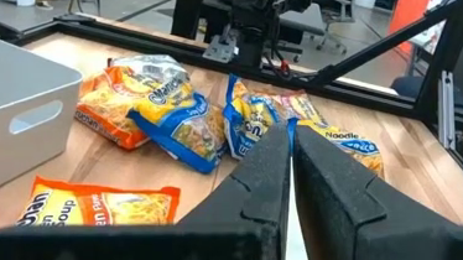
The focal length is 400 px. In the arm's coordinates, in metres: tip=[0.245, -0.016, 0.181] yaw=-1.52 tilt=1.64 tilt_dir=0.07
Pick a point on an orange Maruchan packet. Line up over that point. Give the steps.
Orange Maruchan packet: pixel (66, 203)
Going straight down, the gripper lands: below the image
Error right in the image ≈ -0.111 m
Error up in the image ≈ 0.151 m
Image right, in the arm's axes = (cos(yaw), sin(yaw)) = (cos(-1.52), sin(-1.52)) = (0.051, -0.999)
Image up, in the arm's axes = (-sin(yaw), cos(yaw)) = (0.999, 0.051)
Move = error right × image right + error up × image up = -0.111 × (0.051, -0.999) + 0.151 × (0.999, 0.051) = (0.145, 0.119) m
Target = tip + move = (0.245, -0.016) + (0.145, 0.119) = (0.390, 0.103) m
Distance to move = √(0.145² + 0.119²) = 0.188 m
Lined up already (within 0.02 m)? 0.188 ≥ 0.02, so no
